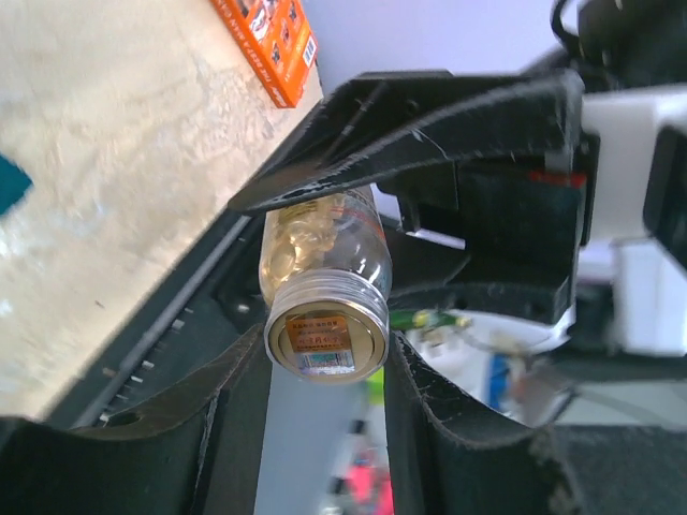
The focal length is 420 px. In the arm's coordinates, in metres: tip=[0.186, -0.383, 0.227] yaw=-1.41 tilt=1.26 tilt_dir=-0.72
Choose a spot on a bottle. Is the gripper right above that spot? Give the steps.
Bottle: pixel (325, 260)
Where the gripper would land: (327, 329)
Gap right in the picture ~ -0.005 m
Gap up in the picture ~ 0.026 m
Picture right, in the arm's axes = (cos(yaw), sin(yaw)) = (cos(-1.41), sin(-1.41)) = (0.160, -0.987)
Picture up, in the arm's axes = (-sin(yaw), cos(yaw)) = (0.987, 0.160)
Move = gap right * picture right + gap up * picture up = -0.005 * (0.160, -0.987) + 0.026 * (0.987, 0.160) = (0.025, 0.009) m
New position = tip + move = (0.186, -0.383) + (0.025, 0.009) = (0.211, -0.374) m
Distance to move = sqrt(0.025**2 + 0.009**2) = 0.027 m
Lined up (within 0.02 m)? 0.027 >= 0.02, so no
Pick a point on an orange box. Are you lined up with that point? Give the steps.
Orange box: pixel (273, 34)
Where the gripper would land: (327, 329)
Gap right in the picture ~ 0.269 m (as if seen from straight overhead; perspective puts the point's pixel left of the landing spot)
Gap up in the picture ~ 0.197 m
Picture right, in the arm's axes = (cos(yaw), sin(yaw)) = (cos(-1.41), sin(-1.41)) = (0.160, -0.987)
Picture up, in the arm's axes = (-sin(yaw), cos(yaw)) = (0.987, 0.160)
Move = gap right * picture right + gap up * picture up = 0.269 * (0.160, -0.987) + 0.197 * (0.987, 0.160) = (0.237, -0.234) m
New position = tip + move = (0.186, -0.383) + (0.237, -0.234) = (0.423, -0.617) m
Distance to move = sqrt(0.237**2 + (-0.234)**2) = 0.333 m
Lined up (within 0.02 m)? 0.333 >= 0.02, so no
